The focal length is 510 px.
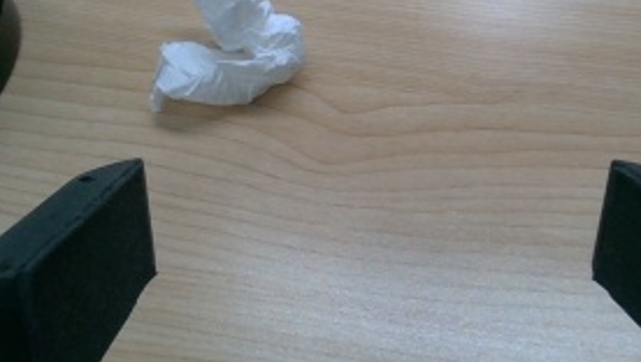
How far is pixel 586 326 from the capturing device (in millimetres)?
146

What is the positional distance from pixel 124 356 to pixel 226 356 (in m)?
0.031

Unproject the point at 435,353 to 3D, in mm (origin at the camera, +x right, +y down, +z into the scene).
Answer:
(33, 49, 146)

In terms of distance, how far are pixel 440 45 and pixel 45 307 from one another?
0.186 meters

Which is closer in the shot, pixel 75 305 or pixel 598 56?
pixel 75 305

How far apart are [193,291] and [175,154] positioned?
5.7 cm

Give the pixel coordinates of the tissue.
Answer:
(233, 52)

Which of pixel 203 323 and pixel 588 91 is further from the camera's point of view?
pixel 588 91

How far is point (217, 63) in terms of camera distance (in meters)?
0.182

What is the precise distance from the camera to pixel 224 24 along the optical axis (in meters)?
0.190

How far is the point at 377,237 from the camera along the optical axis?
16.7 centimetres

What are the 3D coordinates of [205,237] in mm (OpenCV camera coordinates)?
(-39, 19, 173)

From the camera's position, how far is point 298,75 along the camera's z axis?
210 millimetres

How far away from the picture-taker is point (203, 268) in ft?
0.549

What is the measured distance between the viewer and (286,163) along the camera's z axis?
18.7 centimetres

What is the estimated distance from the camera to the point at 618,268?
88 millimetres

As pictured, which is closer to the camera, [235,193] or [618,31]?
[235,193]

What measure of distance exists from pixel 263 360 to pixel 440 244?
0.213ft
